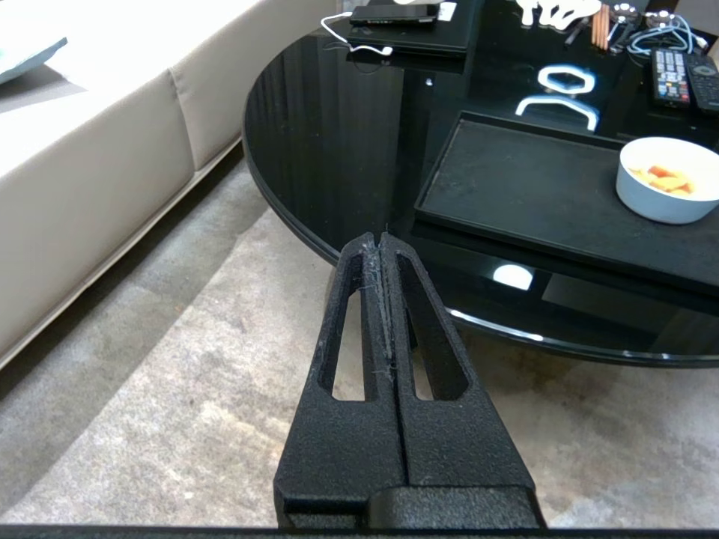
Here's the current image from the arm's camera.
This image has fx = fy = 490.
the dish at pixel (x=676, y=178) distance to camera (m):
0.604
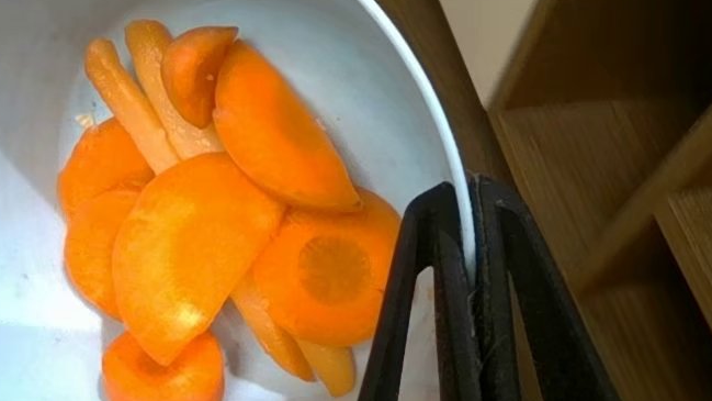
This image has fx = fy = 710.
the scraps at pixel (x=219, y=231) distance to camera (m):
0.157
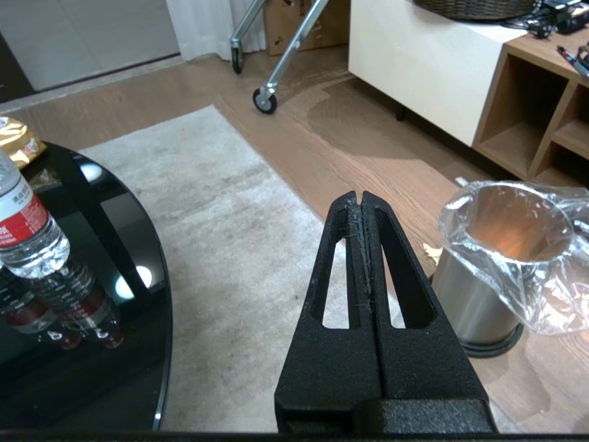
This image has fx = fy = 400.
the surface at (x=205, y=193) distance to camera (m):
1.228
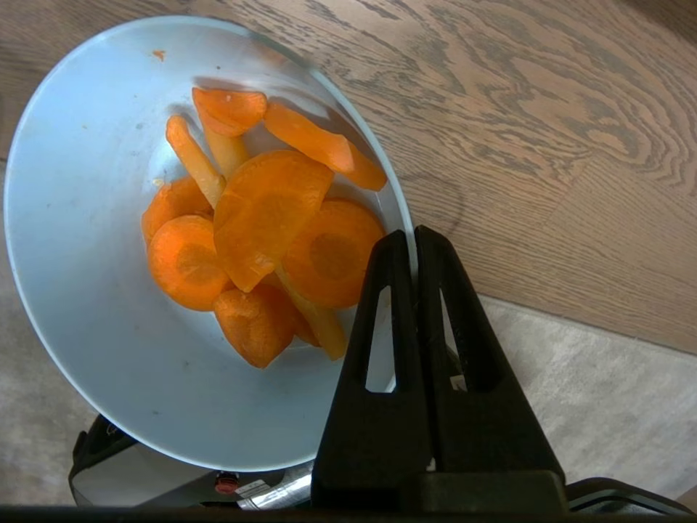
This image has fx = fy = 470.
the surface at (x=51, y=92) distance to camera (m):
0.125
